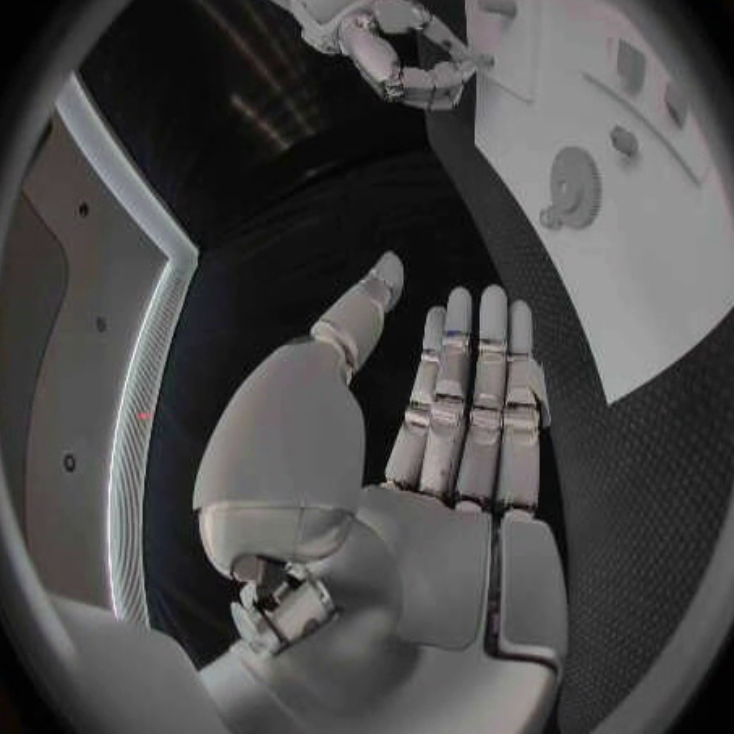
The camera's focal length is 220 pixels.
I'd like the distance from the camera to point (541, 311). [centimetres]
Its depth is about 24.3 centimetres.
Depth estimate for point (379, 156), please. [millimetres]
Approximately 995 millimetres.
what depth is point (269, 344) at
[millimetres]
804 millimetres from the camera.
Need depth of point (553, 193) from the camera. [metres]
Point (553, 193) sits about 0.134 metres away.
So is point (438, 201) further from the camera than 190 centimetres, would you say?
No
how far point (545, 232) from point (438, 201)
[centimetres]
About 71.9 centimetres apart.
